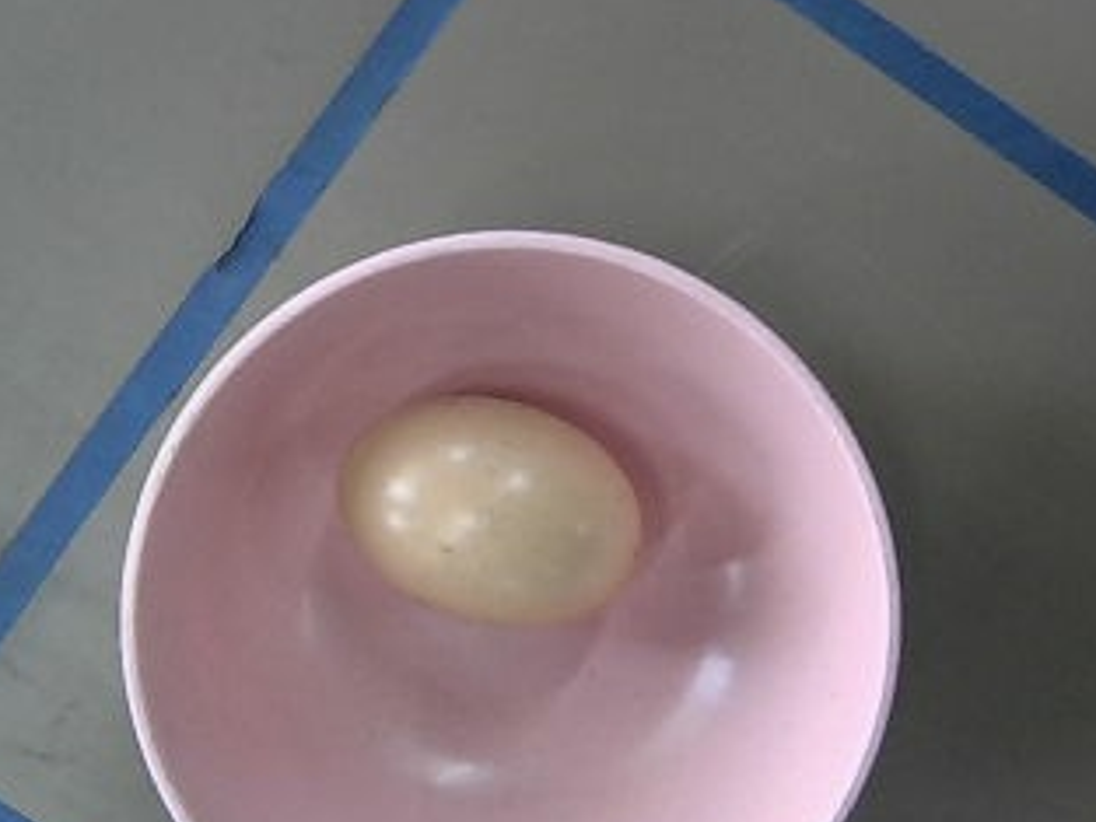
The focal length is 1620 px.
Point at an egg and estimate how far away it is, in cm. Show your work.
Location: (491, 512)
Opposite edges: (348, 462), (634, 557)
Apparent size = √((634 − 348)² + (557 − 462)²) = 301 px
Physical size ≈ 5.9 cm
Distance from the camera = focal length × physical size ÷ apparent size = 1620 × 5.9 ÷ 301 = 31.8 cm
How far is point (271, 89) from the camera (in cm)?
33.6
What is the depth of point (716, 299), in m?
0.281
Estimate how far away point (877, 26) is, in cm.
33.6
